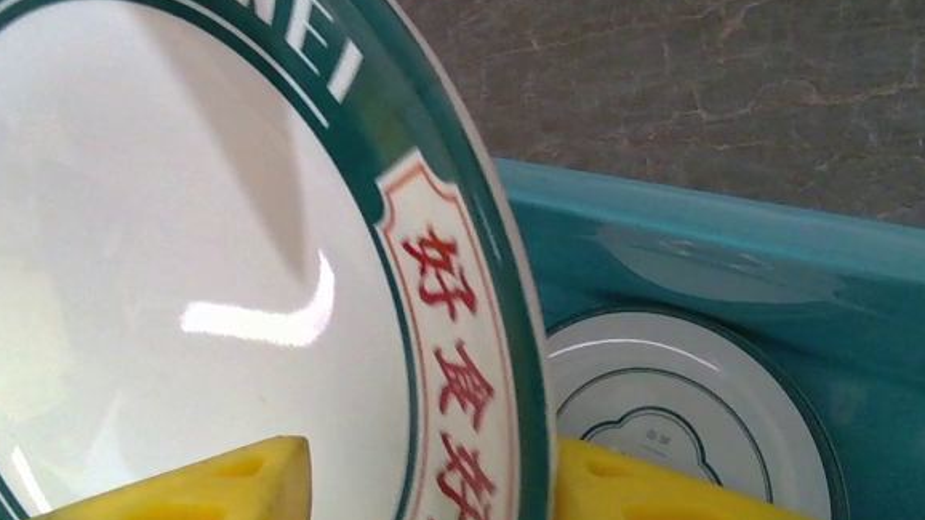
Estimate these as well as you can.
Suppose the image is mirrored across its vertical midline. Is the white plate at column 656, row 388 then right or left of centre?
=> left
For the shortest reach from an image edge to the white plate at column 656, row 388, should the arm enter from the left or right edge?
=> right
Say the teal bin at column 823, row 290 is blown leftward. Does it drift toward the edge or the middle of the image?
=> the middle
